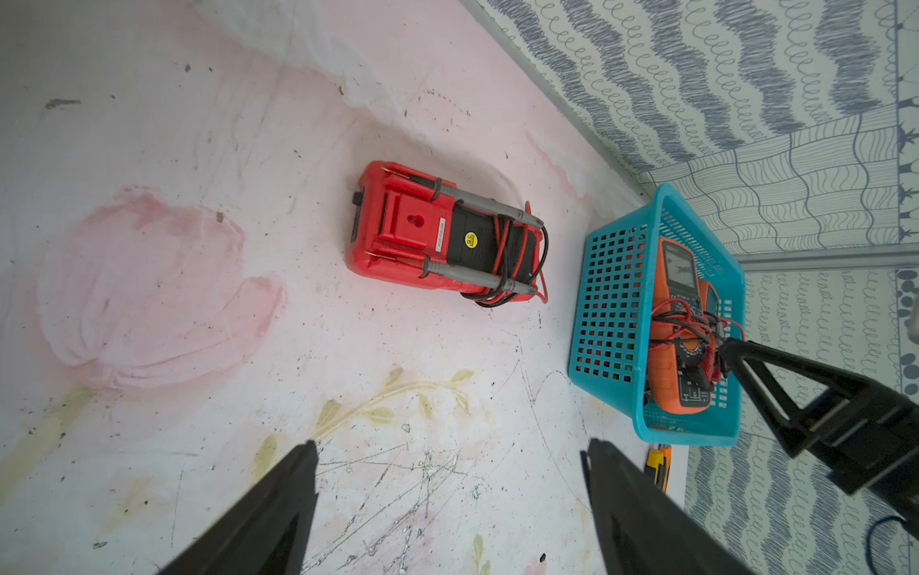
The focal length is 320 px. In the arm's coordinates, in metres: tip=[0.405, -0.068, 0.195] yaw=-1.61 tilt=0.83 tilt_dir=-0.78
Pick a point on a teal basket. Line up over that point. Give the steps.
Teal basket: pixel (611, 309)
Where the gripper would land: (310, 374)
Offset right in the picture ≈ 0.317 m
Offset up in the picture ≈ 0.046 m
Picture right, in the arm's axes = (cos(yaw), sin(yaw)) = (cos(-1.61), sin(-1.61)) = (-0.039, -0.999)
Picture up, in the arm's axes = (-sin(yaw), cos(yaw)) = (0.999, -0.039)
Move = offset right * picture right + offset up * picture up = 0.317 * (-0.039, -0.999) + 0.046 * (0.999, -0.039) = (0.034, -0.318) m
Target = tip + move = (0.405, -0.068) + (0.034, -0.318) = (0.439, -0.386) m
Distance to move = sqrt(0.034^2 + (-0.318)^2) = 0.320 m
Lined up before the move (within 0.02 m)? 0.320 >= 0.02, so no
